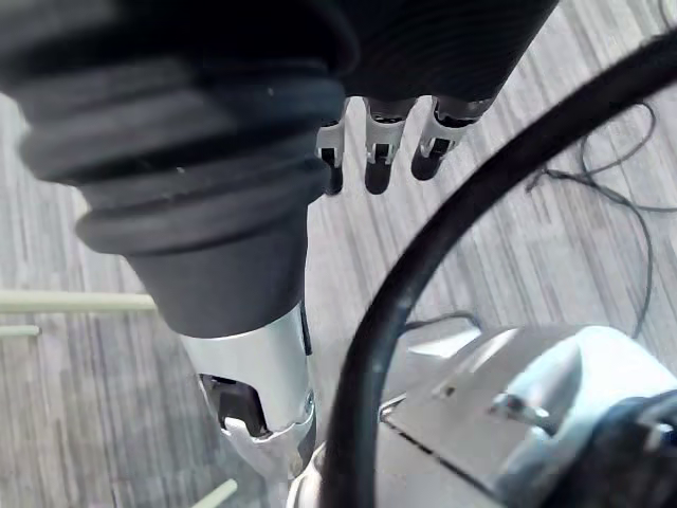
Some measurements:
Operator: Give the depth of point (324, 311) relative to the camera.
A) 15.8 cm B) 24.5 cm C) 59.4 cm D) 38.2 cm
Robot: C)
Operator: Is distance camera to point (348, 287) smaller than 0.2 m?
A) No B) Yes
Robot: A)
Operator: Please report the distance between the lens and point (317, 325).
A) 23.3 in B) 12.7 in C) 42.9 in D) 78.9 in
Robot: A)
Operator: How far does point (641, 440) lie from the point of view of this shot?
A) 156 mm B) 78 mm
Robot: B)
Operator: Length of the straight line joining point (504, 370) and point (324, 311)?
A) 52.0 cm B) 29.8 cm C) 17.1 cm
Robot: A)
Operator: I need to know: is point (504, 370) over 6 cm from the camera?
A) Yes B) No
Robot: A)
